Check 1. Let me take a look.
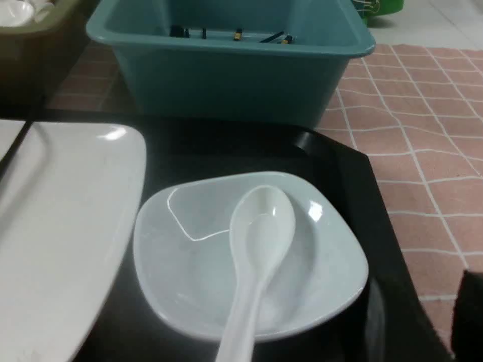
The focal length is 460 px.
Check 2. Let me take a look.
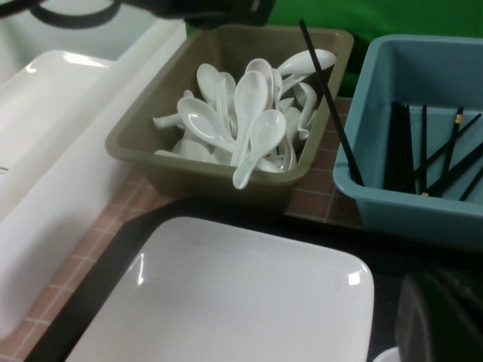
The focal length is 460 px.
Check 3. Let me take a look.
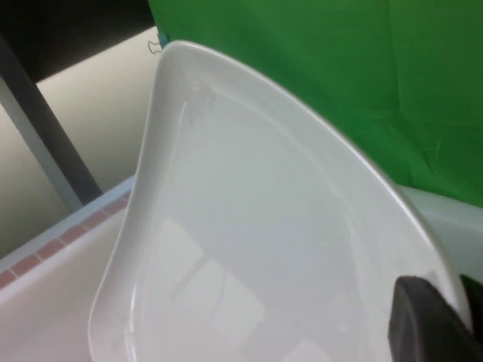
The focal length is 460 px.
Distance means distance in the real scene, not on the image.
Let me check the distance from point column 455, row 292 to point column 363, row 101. ~0.288 metres
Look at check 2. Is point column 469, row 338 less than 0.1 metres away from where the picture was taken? yes
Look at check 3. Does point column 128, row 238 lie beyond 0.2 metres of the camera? yes
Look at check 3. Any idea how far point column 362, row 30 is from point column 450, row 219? It comes to 0.148 metres.
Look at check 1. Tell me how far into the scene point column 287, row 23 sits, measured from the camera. Point column 287, row 23 sits about 0.616 metres away.
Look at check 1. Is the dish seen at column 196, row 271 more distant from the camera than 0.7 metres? no
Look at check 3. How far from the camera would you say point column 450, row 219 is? Around 0.303 metres.
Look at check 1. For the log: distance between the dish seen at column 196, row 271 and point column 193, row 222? ~0.034 metres
